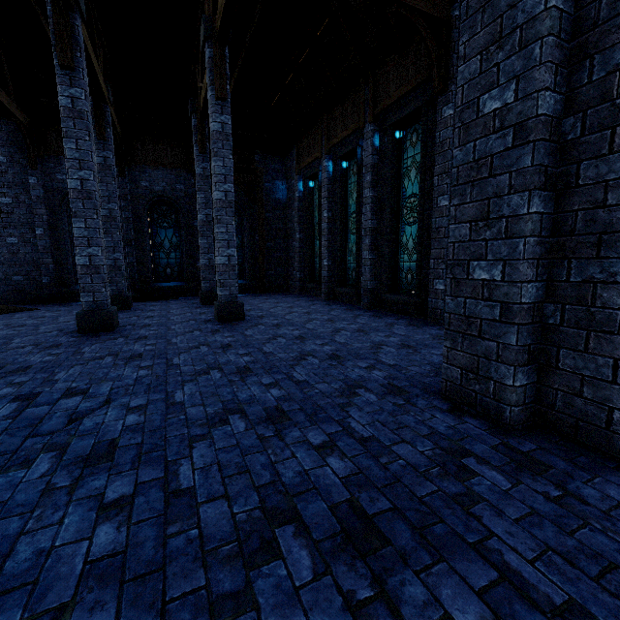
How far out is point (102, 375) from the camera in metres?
4.34

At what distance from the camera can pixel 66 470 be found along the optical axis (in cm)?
233

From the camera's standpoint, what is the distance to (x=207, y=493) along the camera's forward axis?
207cm

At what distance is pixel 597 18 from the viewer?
2.29 meters

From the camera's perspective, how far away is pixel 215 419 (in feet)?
10.0

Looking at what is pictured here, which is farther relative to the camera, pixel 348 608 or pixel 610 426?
pixel 610 426

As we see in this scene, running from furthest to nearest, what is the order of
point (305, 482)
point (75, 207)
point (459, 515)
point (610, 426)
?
point (75, 207)
point (610, 426)
point (305, 482)
point (459, 515)

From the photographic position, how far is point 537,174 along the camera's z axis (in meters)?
2.49

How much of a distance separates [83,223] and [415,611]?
836 cm

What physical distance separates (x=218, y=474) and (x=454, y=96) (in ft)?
27.5

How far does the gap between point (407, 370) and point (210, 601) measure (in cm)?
355

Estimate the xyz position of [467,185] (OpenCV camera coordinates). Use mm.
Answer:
(1537, -1216, 3027)

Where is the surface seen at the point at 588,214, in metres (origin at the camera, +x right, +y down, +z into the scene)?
(2.17, -0.74, 2.41)

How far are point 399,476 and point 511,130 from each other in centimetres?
294

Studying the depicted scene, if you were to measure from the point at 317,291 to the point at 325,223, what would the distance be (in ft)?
10.4

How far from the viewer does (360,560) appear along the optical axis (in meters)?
1.60

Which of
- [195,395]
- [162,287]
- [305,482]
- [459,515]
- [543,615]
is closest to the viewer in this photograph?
[543,615]

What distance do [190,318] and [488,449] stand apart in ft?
26.8

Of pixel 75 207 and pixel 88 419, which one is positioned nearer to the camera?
pixel 88 419

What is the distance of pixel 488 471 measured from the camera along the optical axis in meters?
2.27

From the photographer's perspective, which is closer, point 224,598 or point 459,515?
point 224,598

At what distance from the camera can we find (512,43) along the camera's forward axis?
101 inches

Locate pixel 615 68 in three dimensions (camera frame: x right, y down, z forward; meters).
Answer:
(2.18, -1.73, 2.21)
